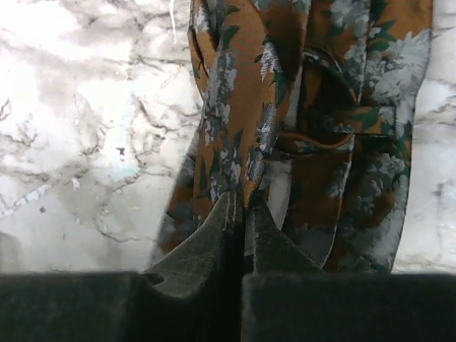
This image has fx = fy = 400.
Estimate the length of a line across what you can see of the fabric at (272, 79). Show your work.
Actual size ≈ 12.0 cm
Edges: (192, 68), (414, 101)
Apparent size = √((414 − 192)² + (101 − 68)²) = 224 px
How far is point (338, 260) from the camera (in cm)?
19.7
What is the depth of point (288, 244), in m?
0.10
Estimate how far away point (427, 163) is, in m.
0.21
